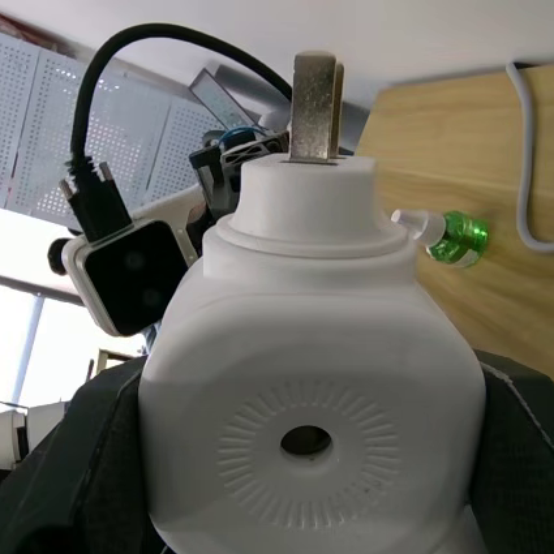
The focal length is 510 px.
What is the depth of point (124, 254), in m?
0.225
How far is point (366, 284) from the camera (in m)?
0.080
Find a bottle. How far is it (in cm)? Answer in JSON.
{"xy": [454, 237], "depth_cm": 41.4}
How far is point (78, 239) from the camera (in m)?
0.230
